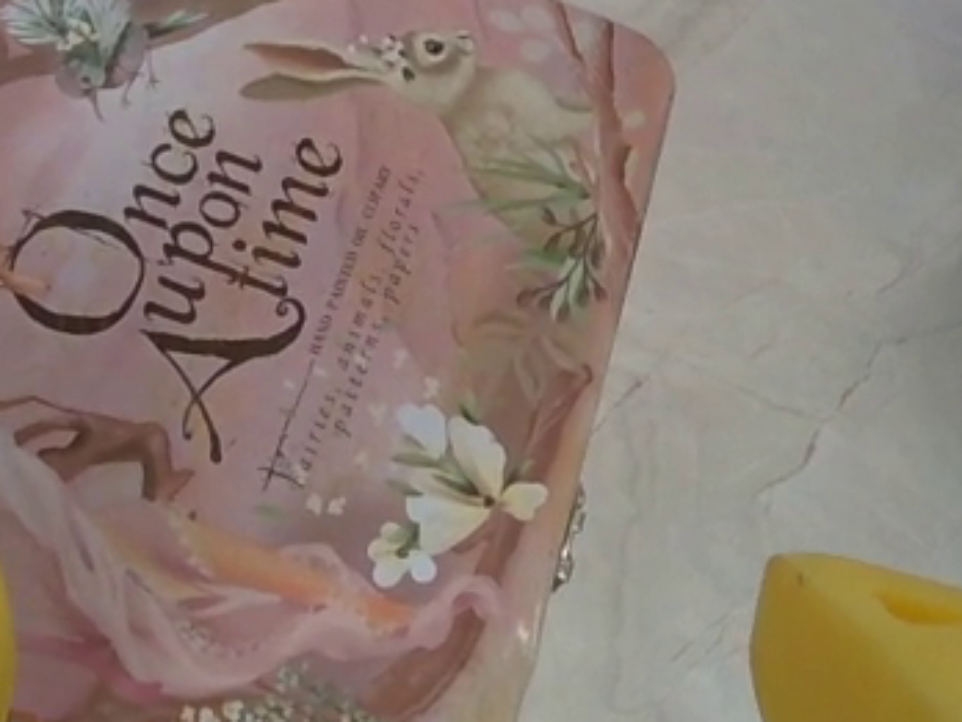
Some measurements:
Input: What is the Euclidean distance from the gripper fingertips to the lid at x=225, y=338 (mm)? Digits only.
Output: 129
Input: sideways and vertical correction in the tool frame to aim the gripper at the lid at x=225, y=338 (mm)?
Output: left by 30, down by 48
